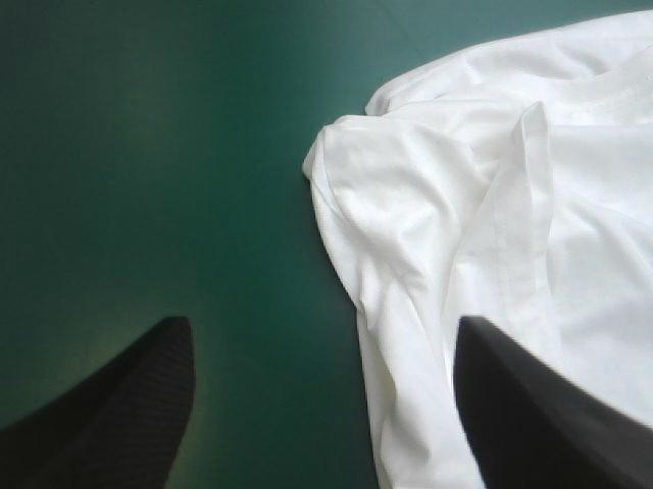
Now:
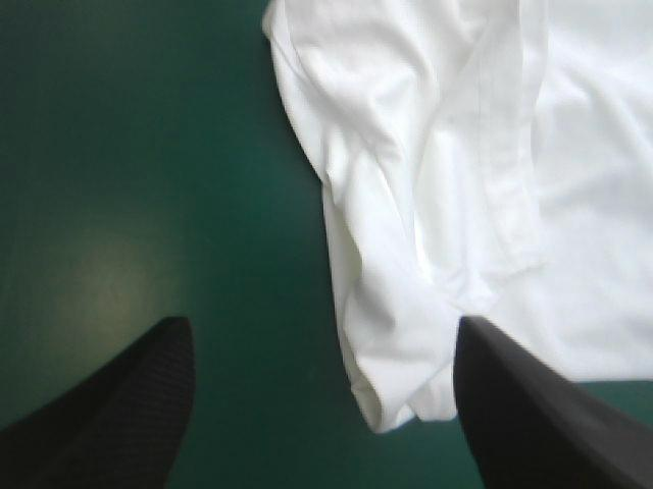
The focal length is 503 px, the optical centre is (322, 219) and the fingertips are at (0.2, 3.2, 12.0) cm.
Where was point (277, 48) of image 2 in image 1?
[316, 189]
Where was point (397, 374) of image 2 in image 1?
out of view
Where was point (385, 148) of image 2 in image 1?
[413, 279]
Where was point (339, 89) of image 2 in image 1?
[370, 225]
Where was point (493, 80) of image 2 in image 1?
[507, 219]
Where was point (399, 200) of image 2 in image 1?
[428, 329]
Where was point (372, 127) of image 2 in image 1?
[401, 260]
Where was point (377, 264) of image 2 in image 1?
[410, 394]
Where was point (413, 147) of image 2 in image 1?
[439, 278]
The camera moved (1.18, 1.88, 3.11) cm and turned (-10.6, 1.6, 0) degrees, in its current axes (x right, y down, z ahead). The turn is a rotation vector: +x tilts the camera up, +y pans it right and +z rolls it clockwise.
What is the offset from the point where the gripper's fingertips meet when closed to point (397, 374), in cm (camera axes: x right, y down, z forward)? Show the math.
In image 1: out of view, so can't triangulate
Depth by eye: about 25.4 cm
Right of the camera = (x - centre x) * depth / focal length = (397 - 322) * 25.4 / 503 = 3.8 cm
Down from the camera = (y - centre y) * depth / focal length = (374 - 219) * 25.4 / 503 = 7.8 cm
Offset = (right, down, depth) - fingertips = (3.8, 7.8, 25.4) - (0.2, 3.2, 12.0) = (3.6, 4.6, 13.4) cm
Between the fingers? no
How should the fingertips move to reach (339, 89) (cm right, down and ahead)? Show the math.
In image 1: (370, 225)
Lens distortion: small
With the camera's turn undone = (370, 225) rotated by (10.6, -1.6, 0) degrees = (356, 131)
Parallax in y = 131 - 89 = 42 px
Pixels from centre = 131 - 219 = -88 px
Depth = (focal length * move down - pixels from centre * move ahead) / parallax = (503 * 1.88 - (-88) * 3.11) / 42 = (945.64 - (-273.68)) / 42 = 1219.32 / 42 = 29.0 cm
Right of the camera = (x - centre x) * depth / focal length = (339 - 322) * 29.0 / 503 = 1.0 cm
Down from the camera = (y - centre y) * depth / focal length = (89 - 219) * 29.0 / 503 = -7.5 cm
Offset = (right, down, depth) - fingertips = (1.0, -7.5, 29.0) - (0.2, 3.2, 12.0) = (0.8, -10.7, 17.0) cm
Between the fingers? no
